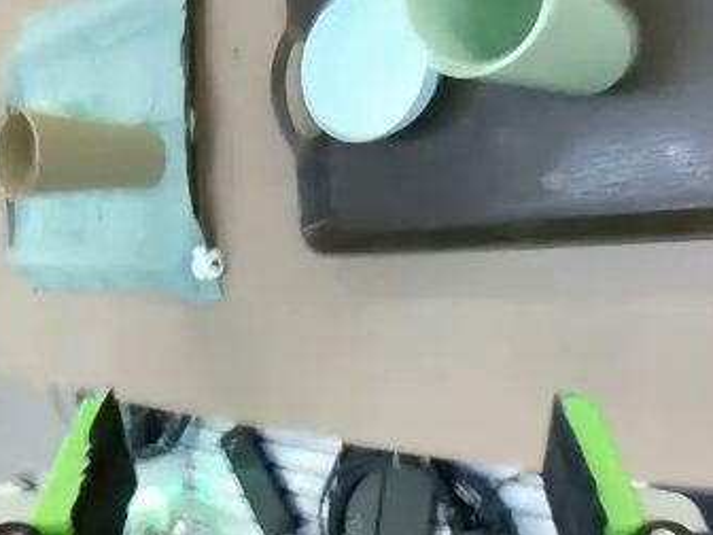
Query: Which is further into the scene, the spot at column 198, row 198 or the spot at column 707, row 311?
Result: In this photo, of the spot at column 198, row 198 and the spot at column 707, row 311, the more distant one is the spot at column 198, row 198.
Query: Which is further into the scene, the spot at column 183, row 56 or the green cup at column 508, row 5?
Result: In this photo, of the spot at column 183, row 56 and the green cup at column 508, row 5, the more distant one is the spot at column 183, row 56.
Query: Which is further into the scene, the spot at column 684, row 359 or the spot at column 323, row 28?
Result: In this photo, of the spot at column 684, row 359 and the spot at column 323, row 28, the more distant one is the spot at column 323, row 28.
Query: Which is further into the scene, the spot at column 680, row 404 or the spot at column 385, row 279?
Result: In this photo, of the spot at column 680, row 404 and the spot at column 385, row 279, the more distant one is the spot at column 385, row 279.
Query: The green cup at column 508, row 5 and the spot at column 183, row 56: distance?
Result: From the green cup at column 508, row 5 to the spot at column 183, row 56 it is 0.370 meters.
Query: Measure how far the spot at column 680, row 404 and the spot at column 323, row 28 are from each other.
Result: The distance separating the spot at column 680, row 404 and the spot at column 323, row 28 is roughly 0.369 meters.
